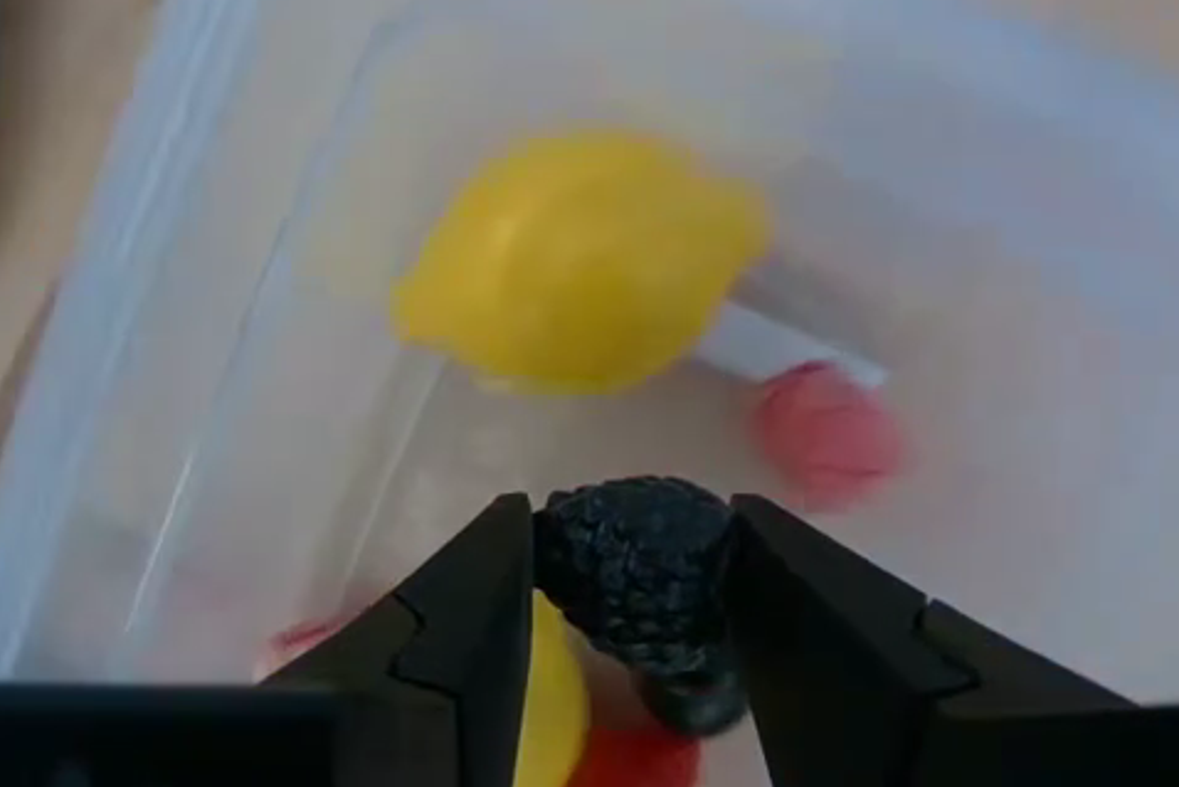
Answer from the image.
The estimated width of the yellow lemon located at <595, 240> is 1.7 inches.
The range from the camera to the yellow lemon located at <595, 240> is 4.7 inches.
